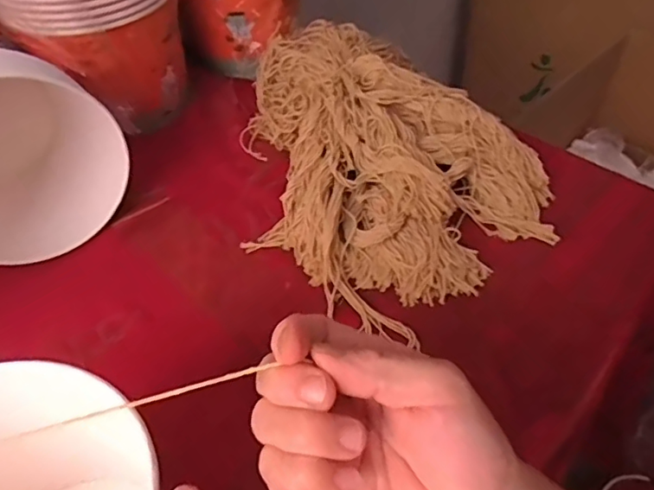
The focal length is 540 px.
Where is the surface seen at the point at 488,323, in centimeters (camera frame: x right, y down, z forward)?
(13.2, 6.4, 43.3)

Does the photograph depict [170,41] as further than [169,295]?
Yes

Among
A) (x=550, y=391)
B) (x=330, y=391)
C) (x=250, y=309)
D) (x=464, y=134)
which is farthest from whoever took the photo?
(x=464, y=134)

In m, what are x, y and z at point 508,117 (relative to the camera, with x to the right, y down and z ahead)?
(0.585, -0.412, 1.707)

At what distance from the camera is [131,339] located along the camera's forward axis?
453 millimetres

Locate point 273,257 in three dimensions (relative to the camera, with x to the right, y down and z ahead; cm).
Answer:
(-4.7, 1.1, 49.4)

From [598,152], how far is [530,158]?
627 millimetres

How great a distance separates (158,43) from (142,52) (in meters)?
0.020

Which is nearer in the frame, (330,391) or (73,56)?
(330,391)

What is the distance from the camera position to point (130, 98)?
0.589 metres

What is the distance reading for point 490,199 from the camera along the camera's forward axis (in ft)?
1.650

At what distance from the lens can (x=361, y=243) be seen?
468 mm

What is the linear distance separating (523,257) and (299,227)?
202 mm

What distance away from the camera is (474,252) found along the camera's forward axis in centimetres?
46.8

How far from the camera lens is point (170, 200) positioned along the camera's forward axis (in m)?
0.545

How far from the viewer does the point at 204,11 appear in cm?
63.3

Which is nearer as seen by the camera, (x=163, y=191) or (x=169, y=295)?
(x=169, y=295)

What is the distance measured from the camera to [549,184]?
0.511 metres

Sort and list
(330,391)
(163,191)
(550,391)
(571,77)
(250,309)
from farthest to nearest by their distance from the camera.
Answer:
(571,77) > (163,191) > (250,309) > (550,391) > (330,391)

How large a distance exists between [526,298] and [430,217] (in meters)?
0.107

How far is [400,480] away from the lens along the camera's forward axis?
220 mm

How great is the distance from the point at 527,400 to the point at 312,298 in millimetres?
186

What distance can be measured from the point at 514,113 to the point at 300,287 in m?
1.427
